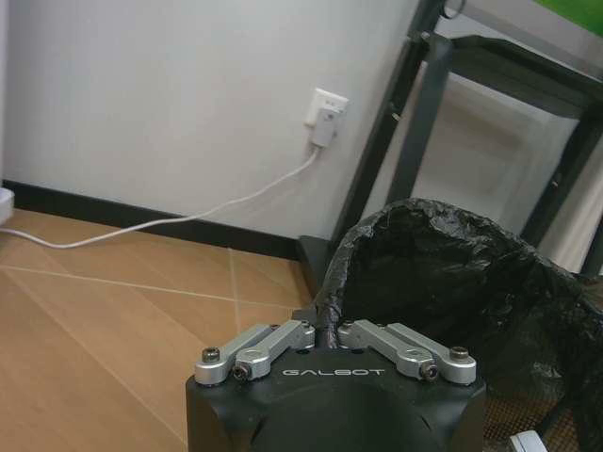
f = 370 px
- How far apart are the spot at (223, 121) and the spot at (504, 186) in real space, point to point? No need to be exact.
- 81 centimeters
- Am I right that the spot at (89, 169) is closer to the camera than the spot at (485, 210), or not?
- Yes
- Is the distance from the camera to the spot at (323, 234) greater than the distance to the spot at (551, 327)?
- Yes
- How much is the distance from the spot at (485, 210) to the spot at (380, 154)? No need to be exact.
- 47 centimeters
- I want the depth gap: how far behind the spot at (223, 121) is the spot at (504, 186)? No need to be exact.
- 25 centimeters
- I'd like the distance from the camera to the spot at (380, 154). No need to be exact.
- 80 centimeters
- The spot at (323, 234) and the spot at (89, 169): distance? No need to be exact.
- 57 centimeters
